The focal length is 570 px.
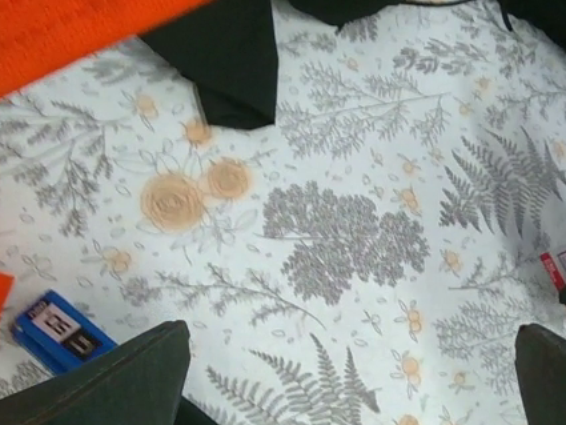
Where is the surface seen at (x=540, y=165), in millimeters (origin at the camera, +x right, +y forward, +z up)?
(234, 499, 43)

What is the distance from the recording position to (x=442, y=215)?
44.7cm

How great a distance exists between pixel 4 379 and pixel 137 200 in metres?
0.126

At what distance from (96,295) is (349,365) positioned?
166 millimetres

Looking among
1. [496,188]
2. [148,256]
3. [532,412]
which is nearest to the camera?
[532,412]

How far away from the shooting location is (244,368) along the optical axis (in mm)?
360

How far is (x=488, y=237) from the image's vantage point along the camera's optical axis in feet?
1.488

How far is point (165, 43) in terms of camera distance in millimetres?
394

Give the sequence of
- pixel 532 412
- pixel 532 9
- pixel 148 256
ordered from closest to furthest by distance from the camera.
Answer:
1. pixel 532 412
2. pixel 148 256
3. pixel 532 9

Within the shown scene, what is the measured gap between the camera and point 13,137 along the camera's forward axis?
0.369 m

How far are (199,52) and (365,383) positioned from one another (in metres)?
0.249

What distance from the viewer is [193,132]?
0.406 metres

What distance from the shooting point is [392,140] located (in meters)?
0.456

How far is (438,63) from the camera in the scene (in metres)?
0.501

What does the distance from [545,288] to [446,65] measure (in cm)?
21.2

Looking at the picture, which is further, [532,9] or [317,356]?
[532,9]

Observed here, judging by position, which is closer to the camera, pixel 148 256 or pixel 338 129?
pixel 148 256

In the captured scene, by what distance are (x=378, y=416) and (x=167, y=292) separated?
0.162 meters

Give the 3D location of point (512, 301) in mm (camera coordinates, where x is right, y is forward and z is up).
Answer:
(186, 440, -72)

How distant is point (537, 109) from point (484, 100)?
62 millimetres

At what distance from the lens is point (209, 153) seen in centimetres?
40.4

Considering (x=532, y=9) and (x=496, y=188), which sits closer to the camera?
(x=496, y=188)

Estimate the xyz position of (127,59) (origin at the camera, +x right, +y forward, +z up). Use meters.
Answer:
(-0.102, 0.408, 0.101)
